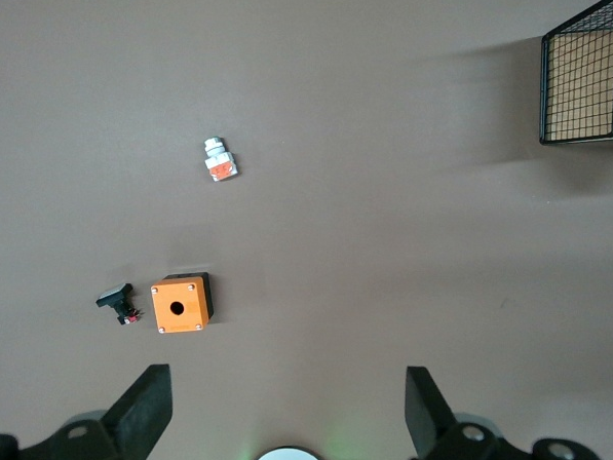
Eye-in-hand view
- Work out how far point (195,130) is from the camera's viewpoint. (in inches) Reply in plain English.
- The range from the camera to point (195,130) is 24.6 in.
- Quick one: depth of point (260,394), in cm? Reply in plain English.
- The range from the camera to point (260,394) is 69.7 cm.
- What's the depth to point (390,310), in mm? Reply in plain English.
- Seen from the camera, point (390,310) lies at a depth of 658 mm.
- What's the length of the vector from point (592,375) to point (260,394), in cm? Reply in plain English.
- Between point (592,375) and point (260,394), the distance is 57.3 cm.
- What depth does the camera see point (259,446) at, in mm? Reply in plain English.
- The distance from the camera to point (259,446) is 716 mm.
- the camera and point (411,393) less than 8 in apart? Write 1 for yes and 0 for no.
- 1
